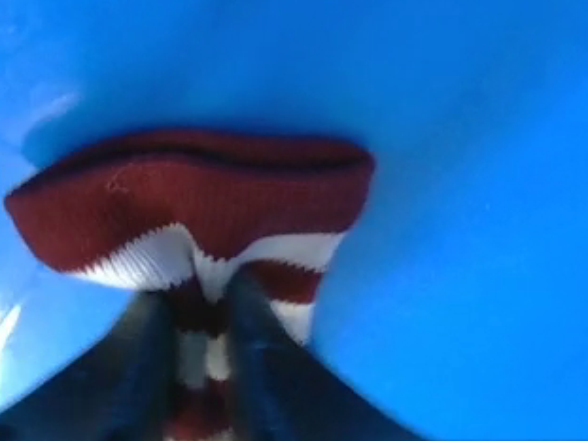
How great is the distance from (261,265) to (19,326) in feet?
0.19

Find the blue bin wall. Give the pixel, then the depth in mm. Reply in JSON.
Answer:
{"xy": [464, 12], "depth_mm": 128}

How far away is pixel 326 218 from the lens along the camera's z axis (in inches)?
5.48

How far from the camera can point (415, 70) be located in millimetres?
133

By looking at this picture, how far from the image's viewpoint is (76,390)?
0.09 m

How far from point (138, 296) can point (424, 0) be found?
0.229 ft

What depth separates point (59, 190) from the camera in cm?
13.0

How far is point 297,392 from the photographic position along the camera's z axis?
8.8 centimetres

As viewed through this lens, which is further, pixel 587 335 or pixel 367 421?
pixel 587 335

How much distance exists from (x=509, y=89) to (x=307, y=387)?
0.07m

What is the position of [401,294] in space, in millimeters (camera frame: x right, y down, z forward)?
(22, 15, 160)

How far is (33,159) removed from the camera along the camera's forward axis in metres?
0.14

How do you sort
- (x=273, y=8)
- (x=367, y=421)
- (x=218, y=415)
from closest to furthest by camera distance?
1. (x=367, y=421)
2. (x=273, y=8)
3. (x=218, y=415)

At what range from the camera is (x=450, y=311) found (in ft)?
0.54

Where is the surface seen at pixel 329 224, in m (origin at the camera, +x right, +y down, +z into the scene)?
(0.006, 0.001, 0.140)

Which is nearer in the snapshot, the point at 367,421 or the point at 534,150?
the point at 367,421

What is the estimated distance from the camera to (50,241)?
0.444ft

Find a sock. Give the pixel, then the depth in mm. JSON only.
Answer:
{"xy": [199, 201], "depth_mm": 133}
